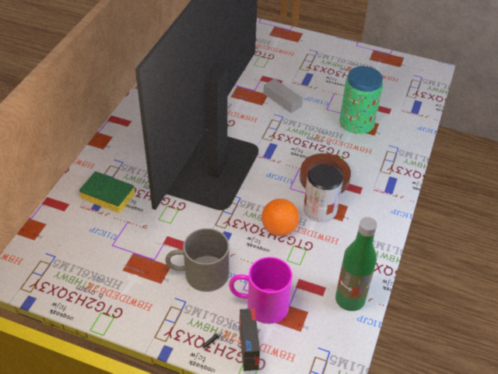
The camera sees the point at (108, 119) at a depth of 6 feet.
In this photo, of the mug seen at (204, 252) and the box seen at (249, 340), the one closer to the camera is the box.
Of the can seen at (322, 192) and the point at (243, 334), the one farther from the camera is the can seen at (322, 192).
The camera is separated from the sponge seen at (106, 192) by 5 feet.
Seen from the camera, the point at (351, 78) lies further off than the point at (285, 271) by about 1 foot.
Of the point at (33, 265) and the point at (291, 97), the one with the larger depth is the point at (291, 97).
